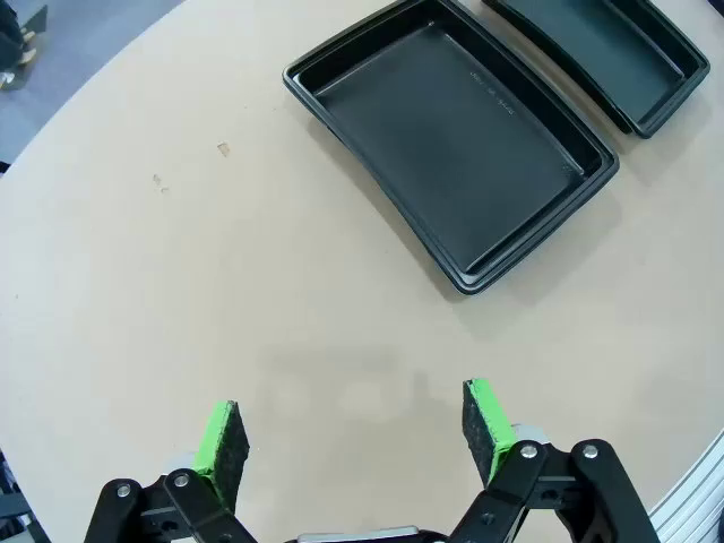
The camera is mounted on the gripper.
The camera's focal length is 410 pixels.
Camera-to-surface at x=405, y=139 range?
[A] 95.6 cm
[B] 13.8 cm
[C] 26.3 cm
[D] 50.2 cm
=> [C] 26.3 cm
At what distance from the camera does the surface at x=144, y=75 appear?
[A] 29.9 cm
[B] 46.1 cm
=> [A] 29.9 cm
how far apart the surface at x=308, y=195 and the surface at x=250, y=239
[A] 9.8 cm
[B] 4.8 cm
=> [B] 4.8 cm
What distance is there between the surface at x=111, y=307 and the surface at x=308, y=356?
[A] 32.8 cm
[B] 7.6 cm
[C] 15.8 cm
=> [C] 15.8 cm
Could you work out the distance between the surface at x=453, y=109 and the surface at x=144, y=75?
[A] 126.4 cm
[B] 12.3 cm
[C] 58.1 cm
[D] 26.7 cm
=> [D] 26.7 cm
